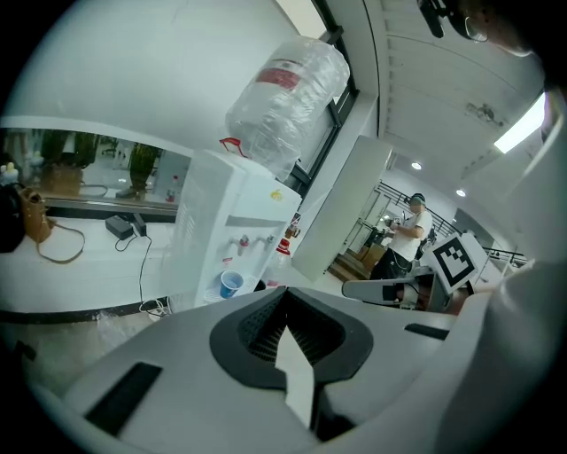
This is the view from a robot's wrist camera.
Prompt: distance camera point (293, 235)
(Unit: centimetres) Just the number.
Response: 151

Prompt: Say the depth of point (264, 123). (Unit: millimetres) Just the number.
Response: 285

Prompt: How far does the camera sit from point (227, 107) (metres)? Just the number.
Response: 0.61

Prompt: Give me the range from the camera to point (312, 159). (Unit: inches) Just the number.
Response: 61

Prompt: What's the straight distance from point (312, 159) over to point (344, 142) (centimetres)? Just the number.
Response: 47

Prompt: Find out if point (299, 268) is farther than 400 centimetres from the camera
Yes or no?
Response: no

